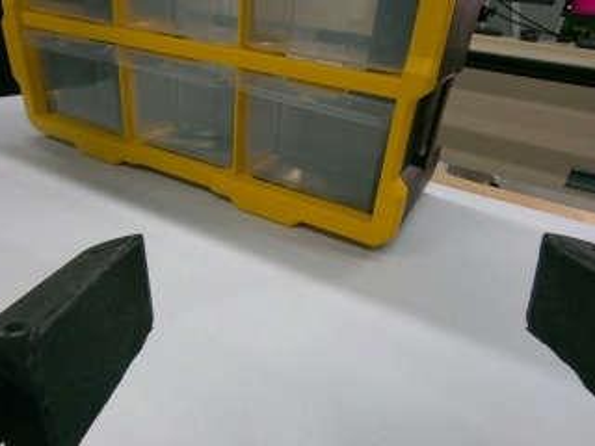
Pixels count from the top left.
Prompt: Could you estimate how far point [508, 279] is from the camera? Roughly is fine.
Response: 11 inches

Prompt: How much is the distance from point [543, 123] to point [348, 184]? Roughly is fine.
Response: 46 inches

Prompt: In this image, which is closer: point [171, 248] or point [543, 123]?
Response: point [171, 248]

